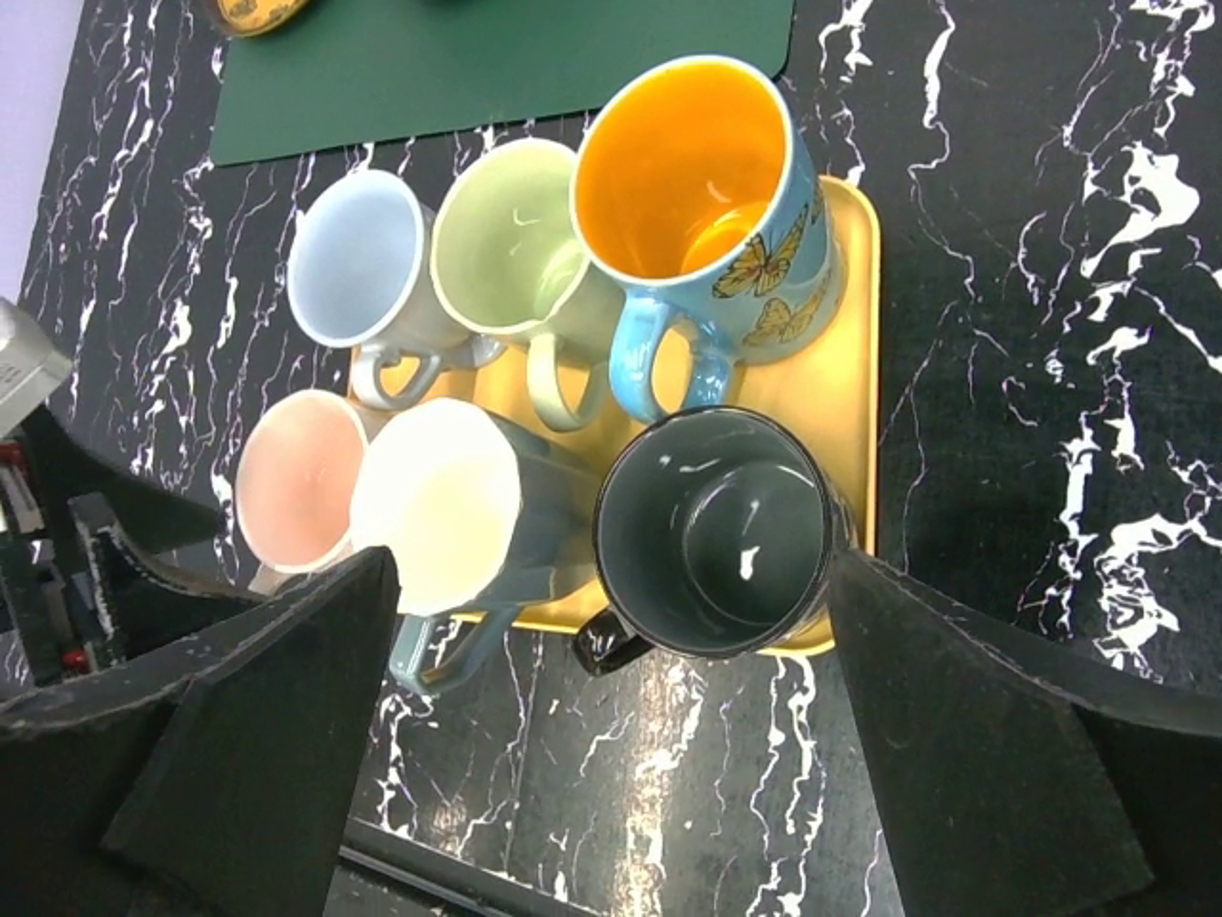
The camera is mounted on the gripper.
- grip width for the pale blue mug at (701, 214): 8.7 cm
- distance camera to the pale blue mug at (701, 214): 32.7 cm
- sensor-to-yellow tray at (821, 392) distance: 34.2 cm
